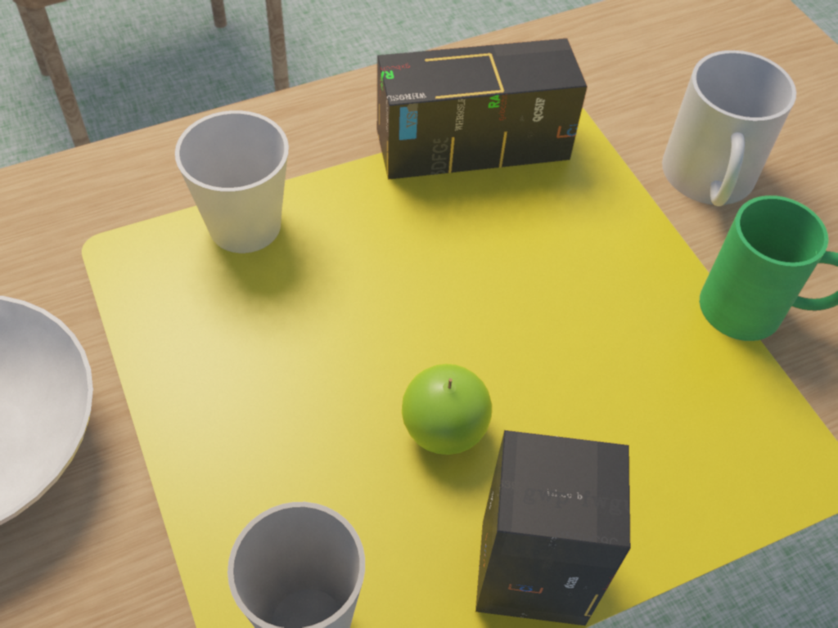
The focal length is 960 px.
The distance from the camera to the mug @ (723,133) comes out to 78.1 cm.
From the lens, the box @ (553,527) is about 51.7 cm away.
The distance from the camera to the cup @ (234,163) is 79.3 cm.
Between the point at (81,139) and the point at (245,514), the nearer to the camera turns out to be the point at (245,514).
